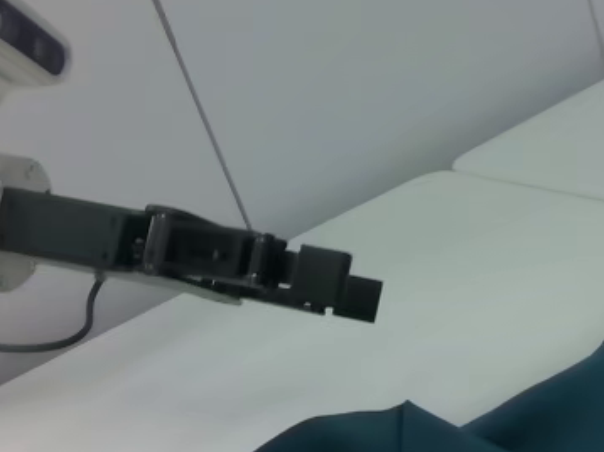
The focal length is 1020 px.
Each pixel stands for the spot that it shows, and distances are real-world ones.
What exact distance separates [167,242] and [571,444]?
0.623 feet

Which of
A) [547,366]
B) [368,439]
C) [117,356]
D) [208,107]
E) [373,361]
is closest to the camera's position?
[368,439]

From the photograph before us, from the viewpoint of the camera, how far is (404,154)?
0.932 meters

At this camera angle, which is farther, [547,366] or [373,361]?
[373,361]

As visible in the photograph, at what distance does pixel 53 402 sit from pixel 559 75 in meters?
0.553

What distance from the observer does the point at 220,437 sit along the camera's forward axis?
58.2 centimetres

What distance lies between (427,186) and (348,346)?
26.7cm

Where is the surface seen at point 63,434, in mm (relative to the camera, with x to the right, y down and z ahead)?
(-152, 133, 668)

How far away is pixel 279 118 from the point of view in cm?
88.6

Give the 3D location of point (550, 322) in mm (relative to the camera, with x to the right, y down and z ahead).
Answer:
(137, 54, 557)

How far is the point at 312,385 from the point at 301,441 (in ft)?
0.513

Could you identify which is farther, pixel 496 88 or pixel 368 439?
pixel 496 88

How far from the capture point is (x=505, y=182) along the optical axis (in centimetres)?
79.1

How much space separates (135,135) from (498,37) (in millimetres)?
345

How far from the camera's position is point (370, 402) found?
55.4cm

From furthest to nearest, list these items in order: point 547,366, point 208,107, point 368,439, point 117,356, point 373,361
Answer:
point 208,107 > point 117,356 > point 373,361 > point 547,366 > point 368,439

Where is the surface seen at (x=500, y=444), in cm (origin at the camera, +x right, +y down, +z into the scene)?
(8.7, 9.6, 44.6)

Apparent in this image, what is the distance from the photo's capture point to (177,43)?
2.763 feet

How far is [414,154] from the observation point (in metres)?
0.935

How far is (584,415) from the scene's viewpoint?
0.439 meters

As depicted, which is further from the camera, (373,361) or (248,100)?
(248,100)

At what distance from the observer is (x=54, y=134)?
0.825 meters

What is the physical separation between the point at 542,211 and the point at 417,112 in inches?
9.64
